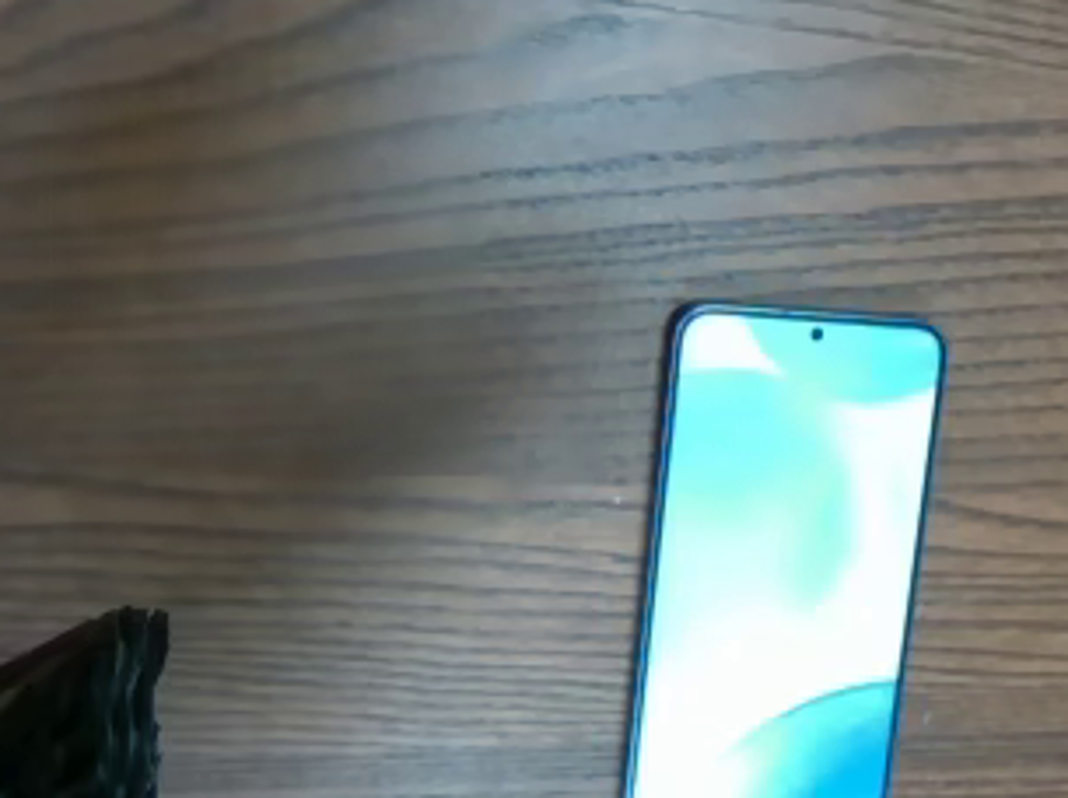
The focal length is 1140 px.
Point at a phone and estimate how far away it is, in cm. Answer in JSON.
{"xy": [800, 390], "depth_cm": 29.7}
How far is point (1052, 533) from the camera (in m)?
0.333
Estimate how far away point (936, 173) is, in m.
0.308
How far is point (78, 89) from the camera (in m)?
0.253
